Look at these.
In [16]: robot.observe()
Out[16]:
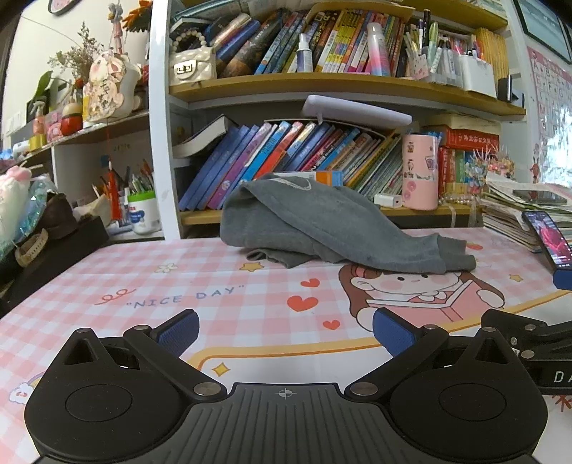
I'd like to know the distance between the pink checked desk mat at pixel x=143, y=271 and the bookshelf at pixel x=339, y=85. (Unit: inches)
20.9in
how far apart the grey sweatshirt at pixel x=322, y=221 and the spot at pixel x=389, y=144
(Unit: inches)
13.0in
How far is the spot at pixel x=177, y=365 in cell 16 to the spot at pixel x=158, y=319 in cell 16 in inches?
8.9in
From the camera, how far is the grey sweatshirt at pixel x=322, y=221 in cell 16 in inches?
14.9in
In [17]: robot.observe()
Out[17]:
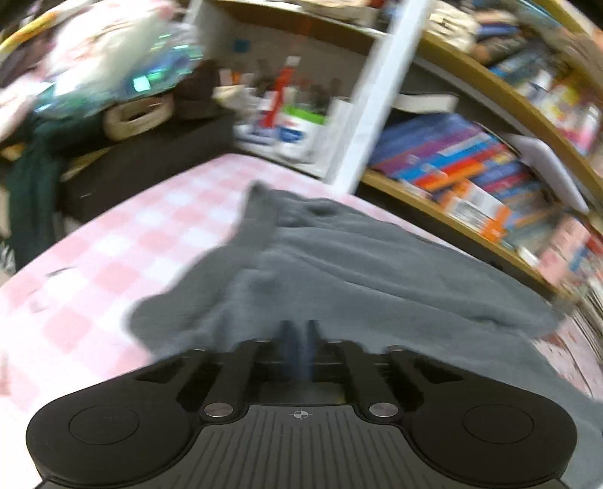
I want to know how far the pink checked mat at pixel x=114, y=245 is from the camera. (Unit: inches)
7.0in
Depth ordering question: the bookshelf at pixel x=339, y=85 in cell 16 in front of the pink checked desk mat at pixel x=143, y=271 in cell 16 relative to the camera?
No
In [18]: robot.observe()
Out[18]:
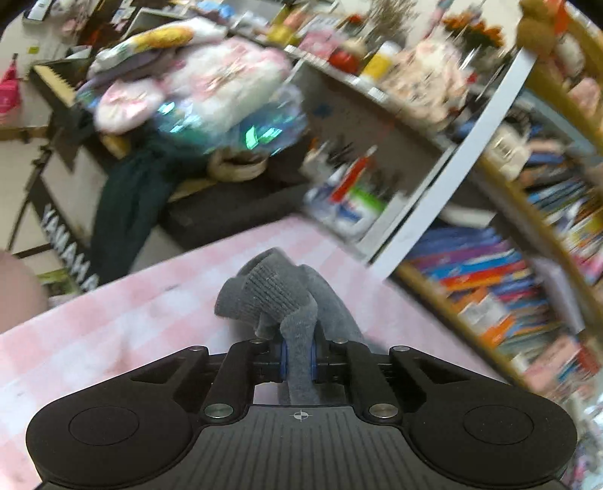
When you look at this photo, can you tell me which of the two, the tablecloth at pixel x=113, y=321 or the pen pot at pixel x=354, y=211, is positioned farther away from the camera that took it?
The pen pot
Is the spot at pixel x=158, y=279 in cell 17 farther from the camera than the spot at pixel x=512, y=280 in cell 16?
No
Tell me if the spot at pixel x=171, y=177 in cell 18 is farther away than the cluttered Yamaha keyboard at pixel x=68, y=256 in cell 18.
No
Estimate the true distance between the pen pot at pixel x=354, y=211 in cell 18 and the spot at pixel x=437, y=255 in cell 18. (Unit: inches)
8.4in
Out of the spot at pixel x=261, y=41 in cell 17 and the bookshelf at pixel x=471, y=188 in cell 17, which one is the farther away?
The spot at pixel x=261, y=41 in cell 17
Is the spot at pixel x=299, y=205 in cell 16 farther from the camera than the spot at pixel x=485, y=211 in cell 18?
No
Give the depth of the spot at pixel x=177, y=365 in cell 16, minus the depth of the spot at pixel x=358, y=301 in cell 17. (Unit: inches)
-5.1in
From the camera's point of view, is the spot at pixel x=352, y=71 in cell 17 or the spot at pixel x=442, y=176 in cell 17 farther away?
The spot at pixel x=352, y=71 in cell 17
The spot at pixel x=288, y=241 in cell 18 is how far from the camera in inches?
16.6in
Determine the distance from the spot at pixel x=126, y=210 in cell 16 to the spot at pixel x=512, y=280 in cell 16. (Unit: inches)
31.8in
